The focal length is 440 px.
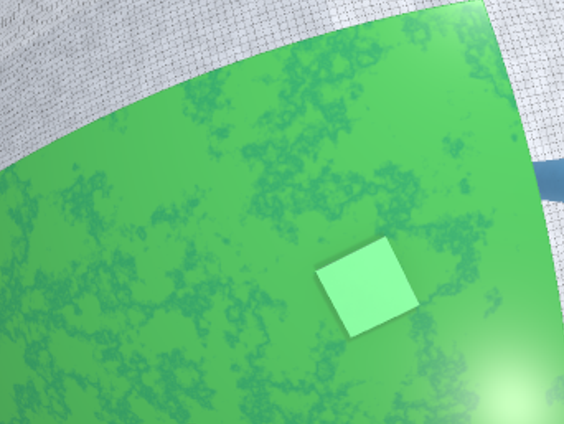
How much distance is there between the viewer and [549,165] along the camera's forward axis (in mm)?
741

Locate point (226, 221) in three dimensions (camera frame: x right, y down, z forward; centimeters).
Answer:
(-5.6, 1.0, 44.5)

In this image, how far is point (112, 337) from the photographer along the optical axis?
486 mm

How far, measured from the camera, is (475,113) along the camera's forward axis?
15.27 inches

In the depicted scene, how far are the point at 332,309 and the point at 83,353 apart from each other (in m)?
0.321

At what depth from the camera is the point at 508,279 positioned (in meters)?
0.391

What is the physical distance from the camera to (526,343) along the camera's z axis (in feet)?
1.278

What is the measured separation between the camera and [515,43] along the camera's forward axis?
1.173 meters

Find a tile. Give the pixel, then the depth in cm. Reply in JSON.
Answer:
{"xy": [368, 286], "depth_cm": 41.3}

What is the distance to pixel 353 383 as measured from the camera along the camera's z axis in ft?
1.411

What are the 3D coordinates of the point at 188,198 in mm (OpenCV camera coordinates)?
(-97, -14, 452)

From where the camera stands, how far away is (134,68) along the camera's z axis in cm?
143.5
